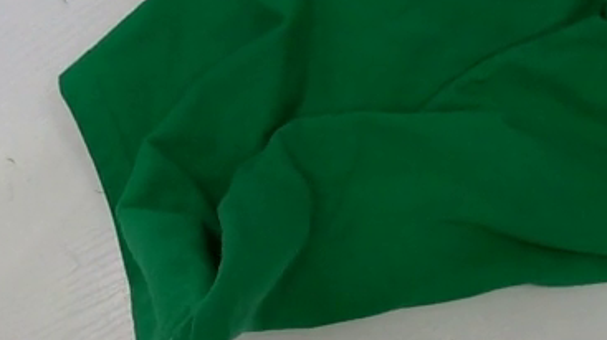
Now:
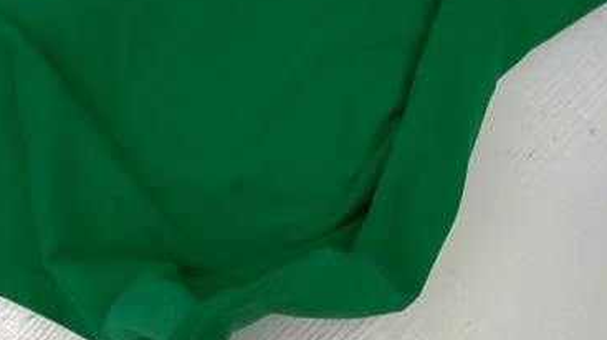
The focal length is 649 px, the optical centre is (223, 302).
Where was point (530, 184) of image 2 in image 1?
out of view
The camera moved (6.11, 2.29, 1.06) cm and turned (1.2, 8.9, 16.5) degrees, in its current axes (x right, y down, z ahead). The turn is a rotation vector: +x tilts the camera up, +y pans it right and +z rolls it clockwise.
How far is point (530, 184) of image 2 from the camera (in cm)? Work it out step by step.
In image 1: out of view, so can't triangulate
Estimated depth ≈ 33.6 cm
